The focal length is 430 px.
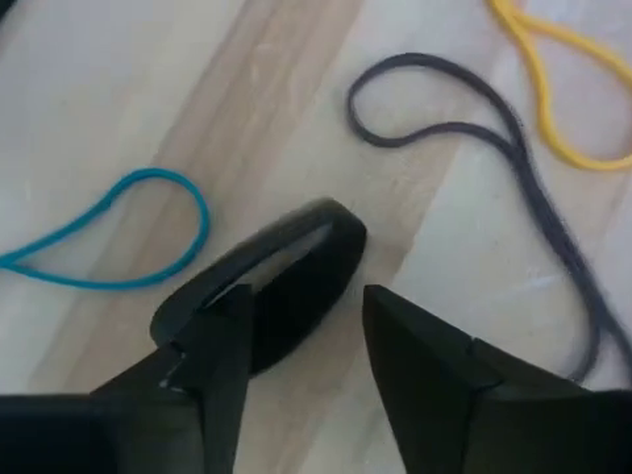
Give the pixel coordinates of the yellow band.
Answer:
(582, 92)

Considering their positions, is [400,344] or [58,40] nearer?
[400,344]

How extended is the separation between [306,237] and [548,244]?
0.220 feet

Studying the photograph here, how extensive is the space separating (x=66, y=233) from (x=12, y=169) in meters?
0.026

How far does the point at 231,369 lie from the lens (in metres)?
0.074

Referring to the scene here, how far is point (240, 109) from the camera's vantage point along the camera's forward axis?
0.122m

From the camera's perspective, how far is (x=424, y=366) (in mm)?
78

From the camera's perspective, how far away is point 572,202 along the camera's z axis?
12.5cm

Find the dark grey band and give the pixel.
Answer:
(536, 202)

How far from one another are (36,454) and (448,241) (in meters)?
0.106

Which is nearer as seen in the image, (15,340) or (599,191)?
(15,340)

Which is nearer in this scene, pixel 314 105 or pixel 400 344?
pixel 400 344

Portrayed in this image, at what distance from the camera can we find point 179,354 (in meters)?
0.067

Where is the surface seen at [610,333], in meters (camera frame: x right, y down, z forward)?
(0.076, 0.025, 0.118)

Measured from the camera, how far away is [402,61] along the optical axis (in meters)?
0.129

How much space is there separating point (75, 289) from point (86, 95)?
57mm

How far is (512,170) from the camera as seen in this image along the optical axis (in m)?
0.125

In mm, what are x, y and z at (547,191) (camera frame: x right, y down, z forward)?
(64, -13, 125)

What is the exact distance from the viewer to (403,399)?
8.6cm

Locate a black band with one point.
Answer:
(277,289)
